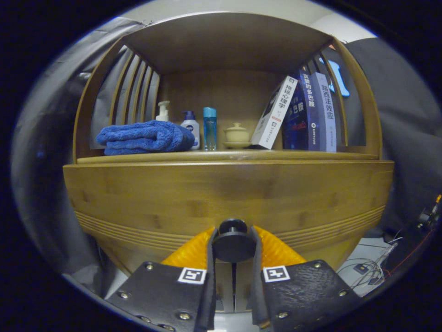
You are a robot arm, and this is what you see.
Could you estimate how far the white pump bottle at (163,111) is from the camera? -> The camera is 44.8 cm from the white pump bottle at (163,111).
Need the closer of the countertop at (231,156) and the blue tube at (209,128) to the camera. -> The countertop is nearer.
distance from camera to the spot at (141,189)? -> Maybe 17.5 cm.
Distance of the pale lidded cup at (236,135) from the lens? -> The depth is 41.6 cm.
